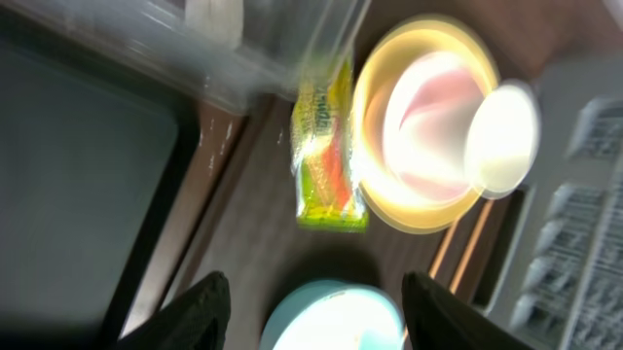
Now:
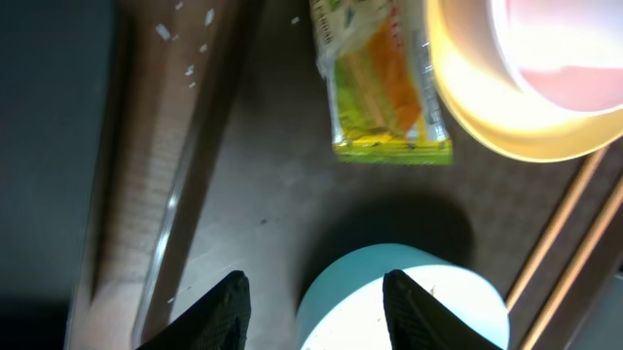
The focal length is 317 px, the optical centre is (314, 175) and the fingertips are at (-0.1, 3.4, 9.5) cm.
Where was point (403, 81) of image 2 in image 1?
[340, 180]
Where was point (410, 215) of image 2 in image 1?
[341, 264]
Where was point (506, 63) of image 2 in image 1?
[393, 172]
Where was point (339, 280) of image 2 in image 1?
[293, 305]
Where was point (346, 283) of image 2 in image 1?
[298, 306]
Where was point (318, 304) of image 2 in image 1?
[279, 323]
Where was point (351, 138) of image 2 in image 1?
[307, 214]
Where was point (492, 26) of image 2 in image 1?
[385, 155]
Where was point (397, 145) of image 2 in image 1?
[334, 219]
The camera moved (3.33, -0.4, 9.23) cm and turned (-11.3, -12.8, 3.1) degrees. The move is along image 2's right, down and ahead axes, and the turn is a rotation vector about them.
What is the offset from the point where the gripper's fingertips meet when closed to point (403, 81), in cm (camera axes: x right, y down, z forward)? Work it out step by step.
Same point in image 1: (340, 180)
Lens distortion: small
With the camera's turn undone = (340, 180) rotated by (11.3, 12.8, -3.1) degrees = (414, 112)
Shift in y = 112 - 81 = 31 px
Pixels from centre = 112 - 175 = -63 px
Depth = (focal length × move down - pixels from centre × move ahead) / shift = (317 × (-0.4) - (-63) × 9.23) / 31 = (-126.8 - (-581.49)) / 31 = 454.69 / 31 = 14.7 cm
Right of the camera = (x - centre x) × depth / focal length = (403 - 314) × 14.7 / 317 = 4.1 cm
Down from the camera = (y - centre y) × depth / focal length = (81 - 175) × 14.7 / 317 = -4.4 cm
Offset = (right, down, depth) - fingertips = (4.1, -4.4, 14.7) - (-0.1, 3.4, 9.5) = (4.2, -7.8, 5.2) cm
Between the fingers? no
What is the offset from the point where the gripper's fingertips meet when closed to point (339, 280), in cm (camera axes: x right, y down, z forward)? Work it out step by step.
Same point in image 1: (293, 305)
Lens distortion: small
With the camera's turn undone = (293, 305) rotated by (11.3, 12.8, -3.1) degrees = (369, 237)
Shift in y = 237 - 280 = -43 px
Pixels from centre = 237 - 175 = 62 px
Depth = (focal length × move down - pixels from centre × move ahead) / shift = (317 × (-0.4) - 62 × 9.23) / (-43) = (-126.8 - 572.26) / (-43) = -699.06 / (-43) = 16.3 cm
Right of the camera = (x - centre x) × depth / focal length = (339 - 314) × 16.3 / 317 = 1.3 cm
Down from the camera = (y - centre y) × depth / focal length = (280 - 175) × 16.3 / 317 = 5.4 cm
Offset = (right, down, depth) - fingertips = (1.3, 5.4, 16.3) - (-0.1, 3.4, 9.5) = (1.4, 2.0, 6.8) cm
Between the fingers? no
